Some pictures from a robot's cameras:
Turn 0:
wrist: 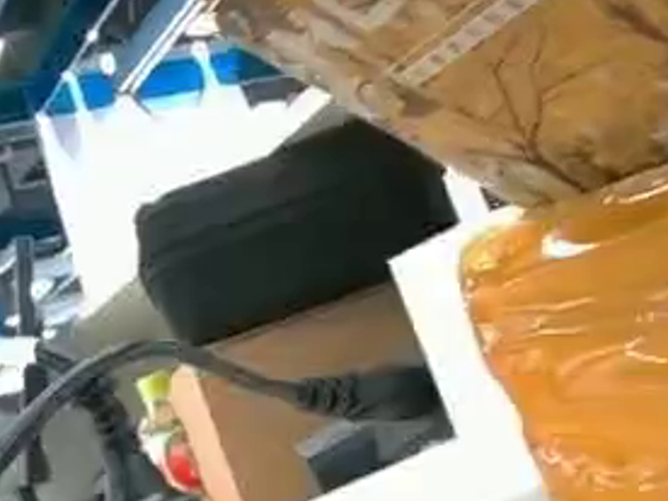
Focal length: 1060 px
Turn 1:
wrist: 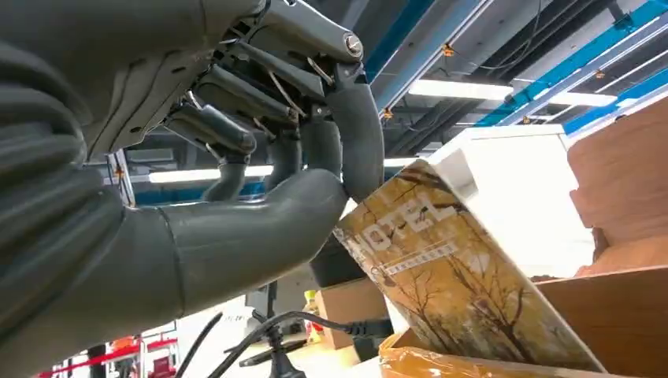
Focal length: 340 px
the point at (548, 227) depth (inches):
16
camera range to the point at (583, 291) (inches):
3
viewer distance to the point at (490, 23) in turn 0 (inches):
4
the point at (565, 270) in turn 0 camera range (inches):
5
